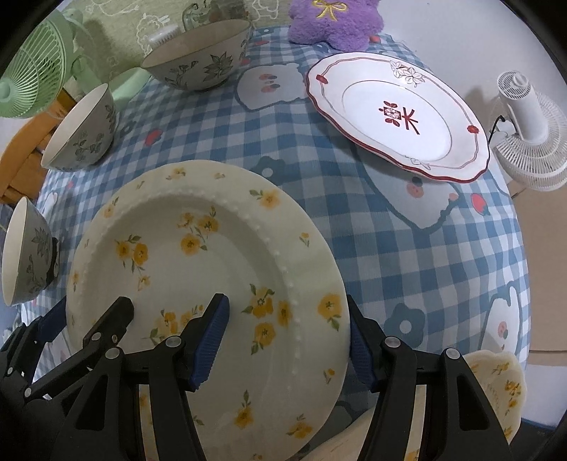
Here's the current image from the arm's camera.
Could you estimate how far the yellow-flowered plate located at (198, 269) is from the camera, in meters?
The camera is 0.131m from the yellow-flowered plate located at (198, 269).
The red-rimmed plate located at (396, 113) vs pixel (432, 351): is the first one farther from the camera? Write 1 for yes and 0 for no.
1
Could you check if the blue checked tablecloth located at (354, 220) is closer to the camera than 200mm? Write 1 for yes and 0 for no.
1
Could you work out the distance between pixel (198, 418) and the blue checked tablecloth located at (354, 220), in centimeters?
Approximately 16.5cm.
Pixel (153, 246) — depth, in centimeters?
Estimated at 13.4cm.
